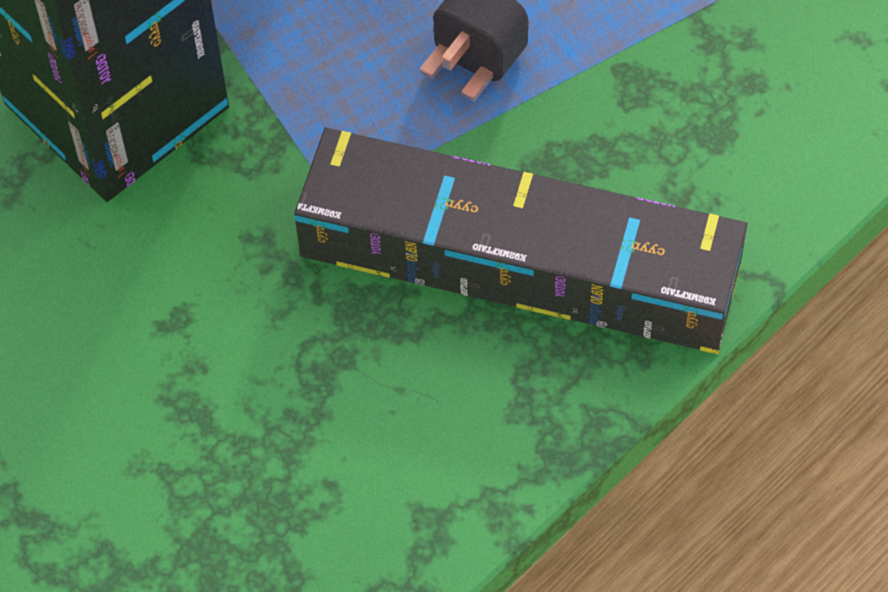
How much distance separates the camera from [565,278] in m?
1.02

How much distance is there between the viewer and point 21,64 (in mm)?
1046

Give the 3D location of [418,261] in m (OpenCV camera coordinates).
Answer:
(-0.011, -0.014, 1.045)

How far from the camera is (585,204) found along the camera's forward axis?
103.7 cm

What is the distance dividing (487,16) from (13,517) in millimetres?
295

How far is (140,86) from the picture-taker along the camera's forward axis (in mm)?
1041

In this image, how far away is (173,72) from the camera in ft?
3.46

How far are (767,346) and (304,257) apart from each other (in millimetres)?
960

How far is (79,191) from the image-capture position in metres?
1.09

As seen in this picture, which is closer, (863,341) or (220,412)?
(220,412)

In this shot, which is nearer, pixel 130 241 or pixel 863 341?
pixel 130 241

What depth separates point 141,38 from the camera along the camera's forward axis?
40.03 inches

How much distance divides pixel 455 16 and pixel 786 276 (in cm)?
18.2

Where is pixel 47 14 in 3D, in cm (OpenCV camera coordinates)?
(-15.4, -10.9, 97.1)

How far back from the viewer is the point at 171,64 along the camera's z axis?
3.437ft

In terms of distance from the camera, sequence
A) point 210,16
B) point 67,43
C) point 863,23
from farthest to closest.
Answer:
1. point 863,23
2. point 210,16
3. point 67,43

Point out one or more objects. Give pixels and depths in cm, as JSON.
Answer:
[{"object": "box", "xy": [520, 240], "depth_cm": 102.9}]

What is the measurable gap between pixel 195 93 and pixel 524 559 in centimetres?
24.7
